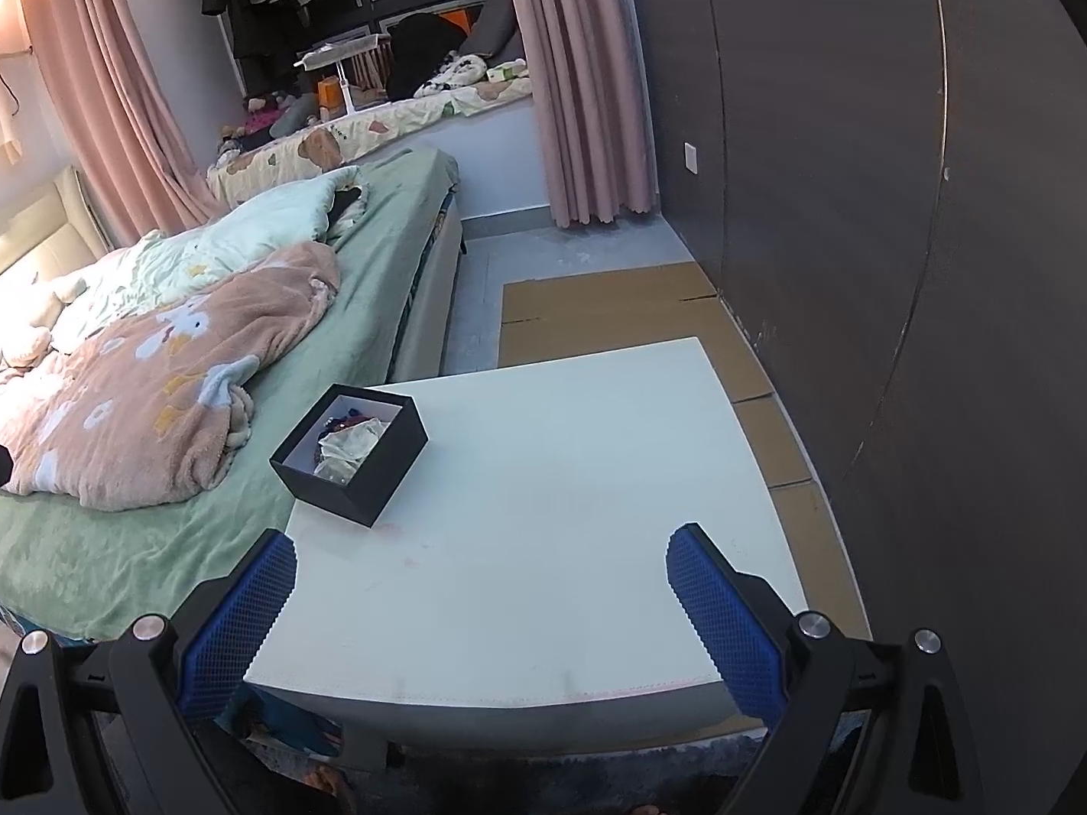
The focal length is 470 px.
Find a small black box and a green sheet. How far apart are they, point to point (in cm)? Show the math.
Small black box: at (358, 499), depth ≈ 39.4 cm
Green sheet: at (121, 572), depth ≈ 42.0 cm
Gap across the image ≈ 35.7 cm
Depth gap = 42.0 − 39.4 = 2.6 cm
Distance = √(gap across the image² + depth gap²) = √(35.7² + 2.6²) = 35.8 cm
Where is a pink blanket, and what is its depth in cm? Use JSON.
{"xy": [134, 420], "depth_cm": 51.0}
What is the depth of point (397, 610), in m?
0.35
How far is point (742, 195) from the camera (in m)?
0.96
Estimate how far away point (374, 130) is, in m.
1.66
